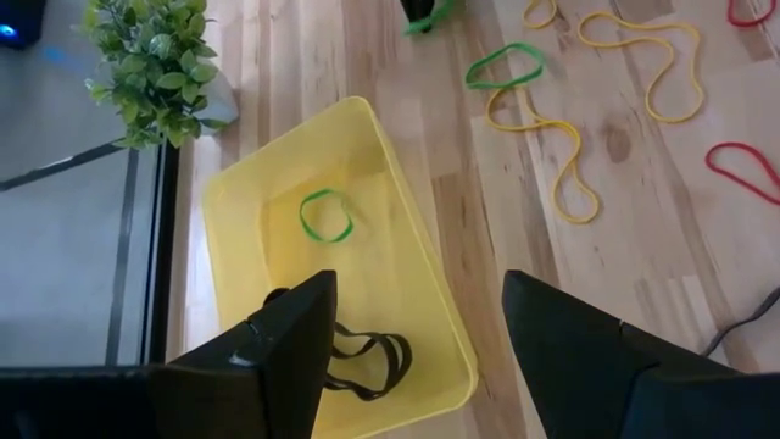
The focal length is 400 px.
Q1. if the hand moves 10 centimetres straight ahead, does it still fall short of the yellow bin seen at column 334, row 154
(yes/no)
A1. yes

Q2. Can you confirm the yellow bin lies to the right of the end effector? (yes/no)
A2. no

